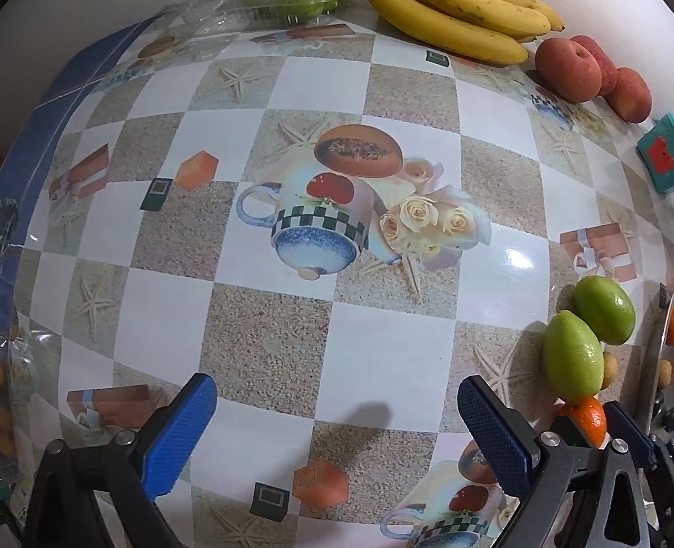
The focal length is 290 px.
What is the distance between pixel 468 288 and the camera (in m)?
0.149

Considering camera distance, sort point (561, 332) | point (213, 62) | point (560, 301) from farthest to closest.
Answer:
point (213, 62), point (560, 301), point (561, 332)

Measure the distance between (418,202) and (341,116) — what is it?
3.07 inches

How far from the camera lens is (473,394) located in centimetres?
9.4

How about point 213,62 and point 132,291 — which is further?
point 213,62

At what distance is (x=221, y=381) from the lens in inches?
5.46

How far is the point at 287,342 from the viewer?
144mm

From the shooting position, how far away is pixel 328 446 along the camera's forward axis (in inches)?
5.17

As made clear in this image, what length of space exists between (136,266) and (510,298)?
23.0cm

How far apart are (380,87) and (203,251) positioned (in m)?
0.164

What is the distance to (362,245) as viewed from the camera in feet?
0.505

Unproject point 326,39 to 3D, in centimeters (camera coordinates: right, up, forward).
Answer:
(-0.8, 20.6, 19.3)

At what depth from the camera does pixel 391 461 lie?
0.129 m

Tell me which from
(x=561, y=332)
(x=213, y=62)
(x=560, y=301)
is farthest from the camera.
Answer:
(x=213, y=62)

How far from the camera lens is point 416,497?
0.402 feet

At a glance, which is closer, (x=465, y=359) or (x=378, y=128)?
(x=465, y=359)

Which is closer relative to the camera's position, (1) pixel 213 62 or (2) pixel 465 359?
(2) pixel 465 359

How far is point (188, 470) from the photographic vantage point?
0.125m

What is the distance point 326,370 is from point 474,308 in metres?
0.087

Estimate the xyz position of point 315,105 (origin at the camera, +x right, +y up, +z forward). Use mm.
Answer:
(-14, 115, 174)

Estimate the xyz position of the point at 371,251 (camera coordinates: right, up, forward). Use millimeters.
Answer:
(18, 12, 153)

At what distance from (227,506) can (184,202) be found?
7.38 inches

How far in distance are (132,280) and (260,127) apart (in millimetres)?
130
